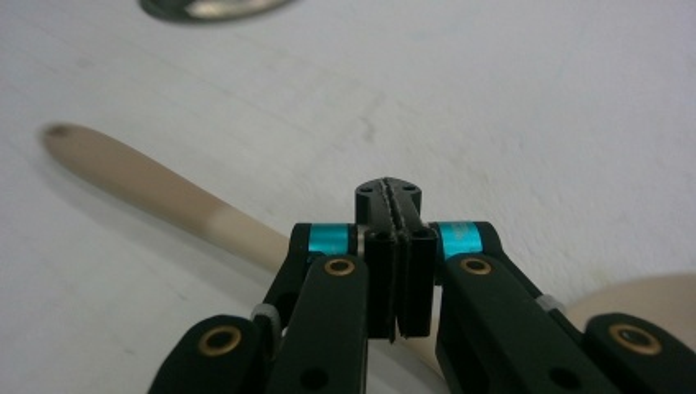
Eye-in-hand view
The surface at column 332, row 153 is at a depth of 6.9 in.
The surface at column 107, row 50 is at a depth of 9.5 in.
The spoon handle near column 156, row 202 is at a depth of 5.9 in.
